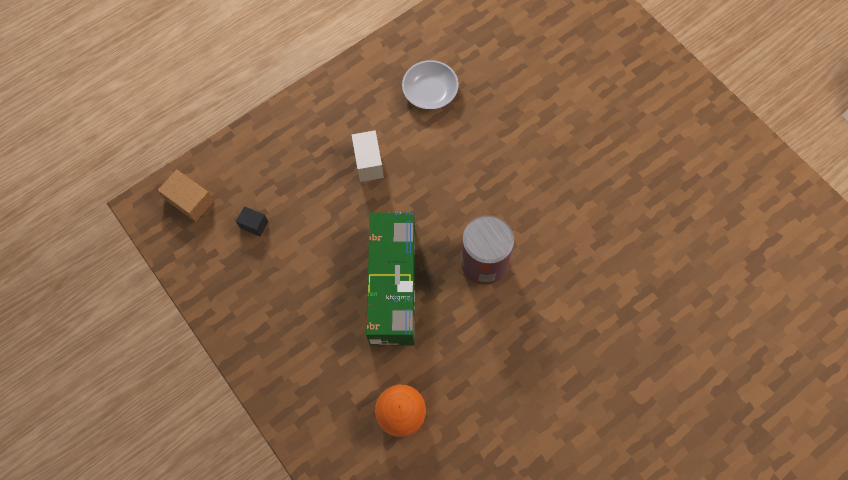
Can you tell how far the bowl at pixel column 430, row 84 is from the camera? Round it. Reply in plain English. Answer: Roughly 134 cm from the viewpoint.
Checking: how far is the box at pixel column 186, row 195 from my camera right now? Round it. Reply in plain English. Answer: Somewhere near 123 cm.
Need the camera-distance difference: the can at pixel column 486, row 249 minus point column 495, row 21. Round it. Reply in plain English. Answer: Approximately -27 cm.
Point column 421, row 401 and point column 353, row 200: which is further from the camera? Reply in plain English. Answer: Point column 353, row 200 is the farther one.
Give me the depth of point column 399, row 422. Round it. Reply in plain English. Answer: The camera is 108 cm from point column 399, row 422.
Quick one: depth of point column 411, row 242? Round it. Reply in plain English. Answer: It's about 117 cm away.
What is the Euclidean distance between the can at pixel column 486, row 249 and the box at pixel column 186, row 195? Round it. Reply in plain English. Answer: That's roughly 49 cm.
